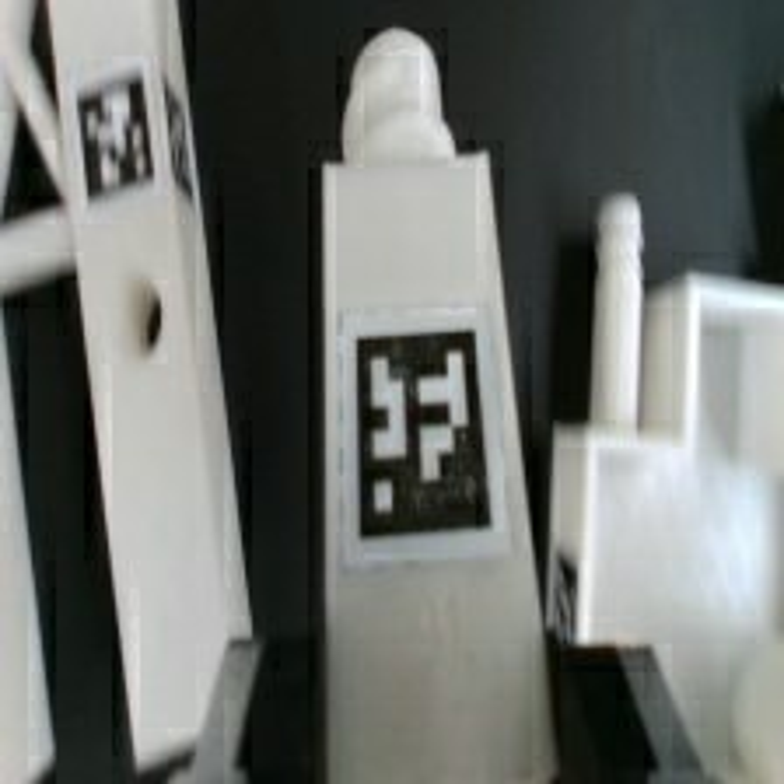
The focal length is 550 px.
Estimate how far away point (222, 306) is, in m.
0.195
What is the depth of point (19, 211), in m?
0.189
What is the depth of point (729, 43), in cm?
20.9
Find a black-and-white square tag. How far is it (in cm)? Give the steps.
Location: (113, 117)
Endpoints: (78, 139), (147, 130)
Apparent size = √((147 − 78)² + (139 − 130)²) = 70 px
Real size ≈ 2.0 cm
Distance = focal length × real size / apparent size = 550 × 2.0 / 70 = 15.7 cm
